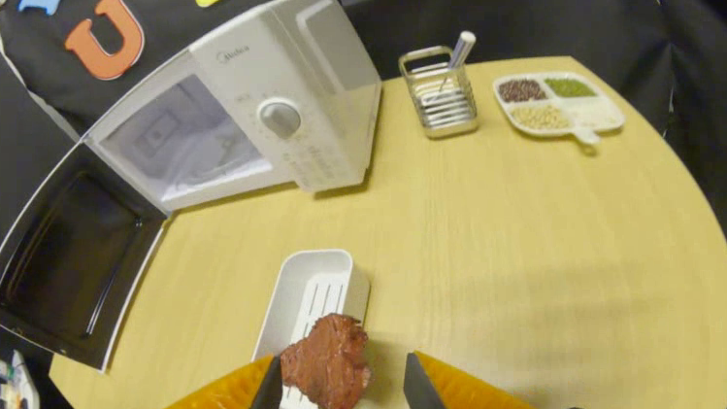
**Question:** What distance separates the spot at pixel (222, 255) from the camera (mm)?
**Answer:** The camera is 377mm from the spot at pixel (222, 255).

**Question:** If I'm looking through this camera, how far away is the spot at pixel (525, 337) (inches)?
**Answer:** I'd estimate 7.4in.

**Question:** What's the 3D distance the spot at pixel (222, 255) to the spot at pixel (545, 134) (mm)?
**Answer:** About 440mm apart.

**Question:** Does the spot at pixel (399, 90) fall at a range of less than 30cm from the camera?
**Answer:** No

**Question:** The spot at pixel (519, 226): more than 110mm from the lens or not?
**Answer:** Yes

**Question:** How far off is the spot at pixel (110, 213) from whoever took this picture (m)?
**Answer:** About 0.387m from the camera.

